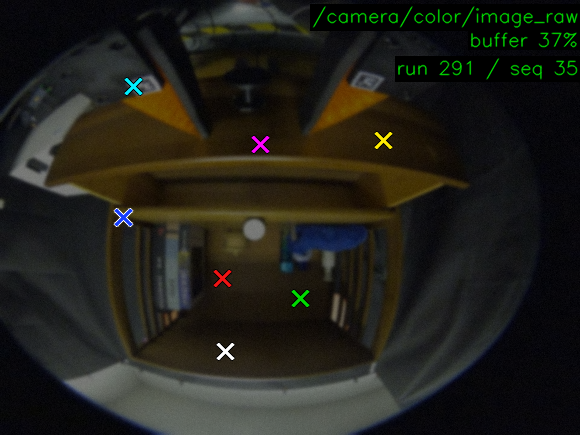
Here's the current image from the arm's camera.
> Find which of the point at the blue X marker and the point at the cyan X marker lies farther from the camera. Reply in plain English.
Between the point at the blue X marker and the point at the cyan X marker, the greater distance from the camera belongs to the point at the blue X marker.
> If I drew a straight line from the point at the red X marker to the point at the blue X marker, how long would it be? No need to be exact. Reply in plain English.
The point at the red X marker and the point at the blue X marker sit about 408 mm from each other.
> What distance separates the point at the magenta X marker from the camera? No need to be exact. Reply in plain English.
Relative to the camera, the point at the magenta X marker sits at a depth of 141 mm.
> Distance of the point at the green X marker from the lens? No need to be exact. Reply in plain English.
Along the camera's viewing axis, the point at the green X marker is 638 mm out.
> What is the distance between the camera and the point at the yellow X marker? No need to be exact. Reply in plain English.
The distance from the camera to the point at the yellow X marker is 161 mm.
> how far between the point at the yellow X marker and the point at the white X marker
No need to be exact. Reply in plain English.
The estimated distance from the point at the white X marker to the point at the yellow X marker is 568 mm.
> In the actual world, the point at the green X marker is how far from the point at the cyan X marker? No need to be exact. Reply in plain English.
From the point at the green X marker to the point at the cyan X marker it is 716 mm.
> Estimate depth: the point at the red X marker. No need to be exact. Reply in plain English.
Measured from the camera, the point at the red X marker is 610 mm away.
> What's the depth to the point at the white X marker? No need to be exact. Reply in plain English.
The photo places the point at the white X marker at a depth of 368 mm.
